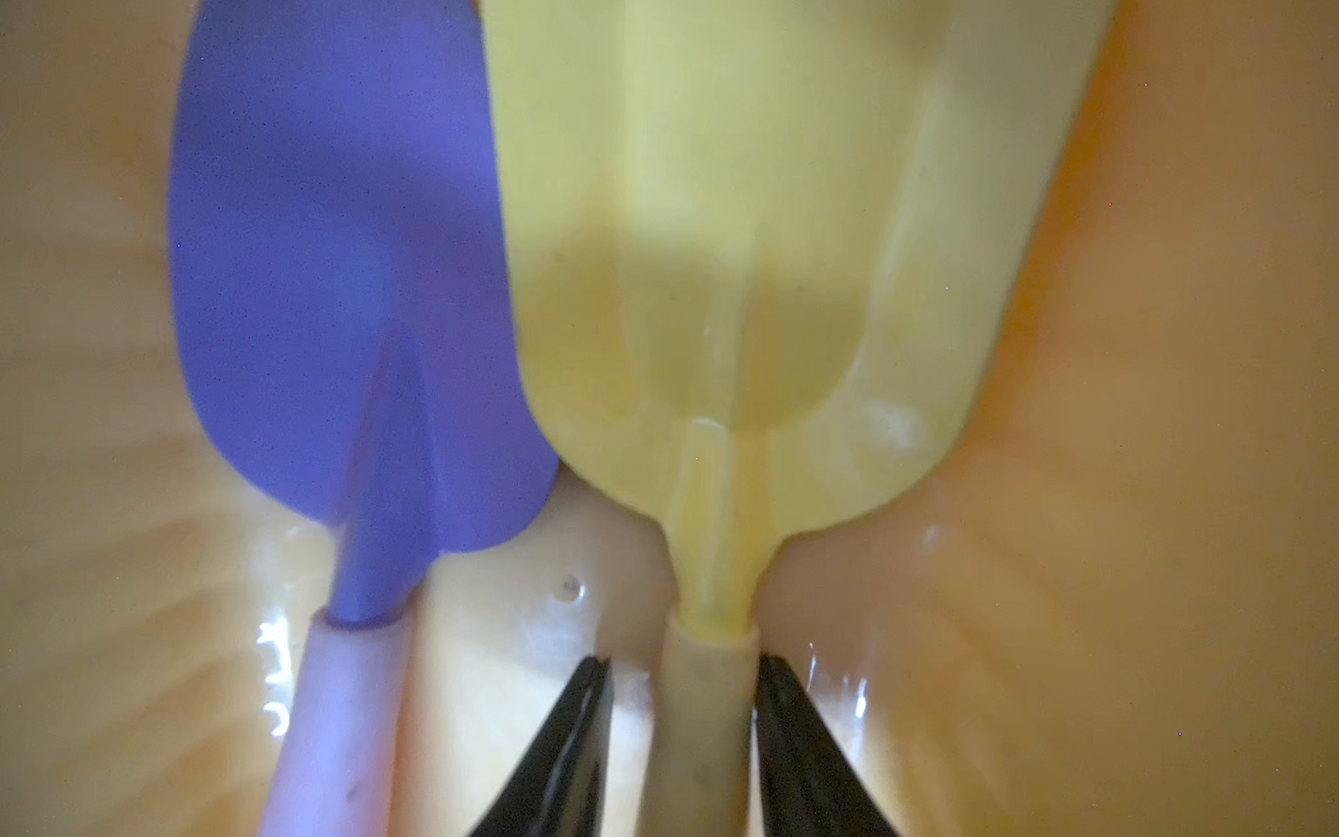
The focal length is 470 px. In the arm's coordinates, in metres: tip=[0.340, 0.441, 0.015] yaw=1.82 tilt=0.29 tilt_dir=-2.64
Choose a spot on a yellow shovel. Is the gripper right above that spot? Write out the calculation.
Yellow shovel: at (778, 169)
Spot straight below the gripper: (671, 684)
Gap right in the image ≈ 0.015 m
Gap up in the image ≈ 0.088 m
Image right, in the arm's axes = (cos(yaw), sin(yaw)) = (cos(1.82), sin(1.82)) = (-0.247, 0.969)
Image up, in the arm's axes = (-sin(yaw), cos(yaw)) = (-0.969, -0.247)
Move = gap right · image right + gap up · image up = 0.015 · (-0.247, 0.969) + 0.088 · (-0.969, -0.247) = (-0.089, -0.007) m
Goal = tip + move = (0.340, 0.441) + (-0.089, -0.007) = (0.251, 0.434) m
Length of the move = √((-0.089)² + (-0.007)²) = 0.089 m
Lined up (within 0.02 m)? 0.089 ≥ 0.02, so no
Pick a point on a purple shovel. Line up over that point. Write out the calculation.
Purple shovel: at (341, 303)
Spot straight below the gripper: (671, 684)
Gap right in the image ≈ -0.056 m
Gap up in the image ≈ 0.070 m
Image right, in the arm's axes = (cos(yaw), sin(yaw)) = (cos(1.82), sin(1.82)) = (-0.247, 0.969)
Image up, in the arm's axes = (-sin(yaw), cos(yaw)) = (-0.969, -0.247)
Move = gap right · image right + gap up · image up = -0.056 · (-0.247, 0.969) + 0.070 · (-0.969, -0.247) = (-0.054, -0.072) m
Goal = tip + move = (0.340, 0.441) + (-0.054, -0.072) = (0.286, 0.369) m
Length of the move = √((-0.054)² + (-0.072)²) = 0.090 m
Already lined up (within 0.02 m)? 0.090 ≥ 0.02, so no
